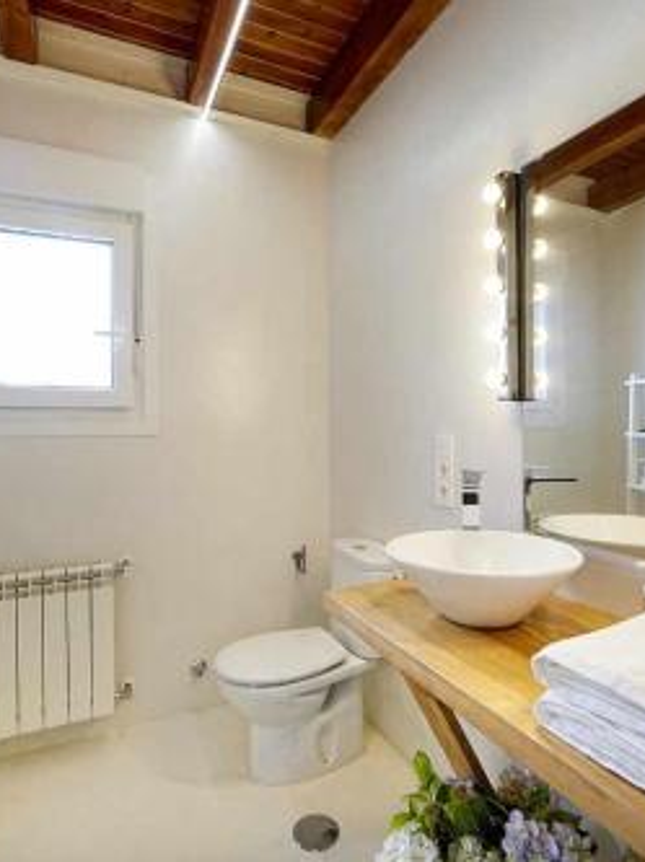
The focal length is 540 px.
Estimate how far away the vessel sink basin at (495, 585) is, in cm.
102.9
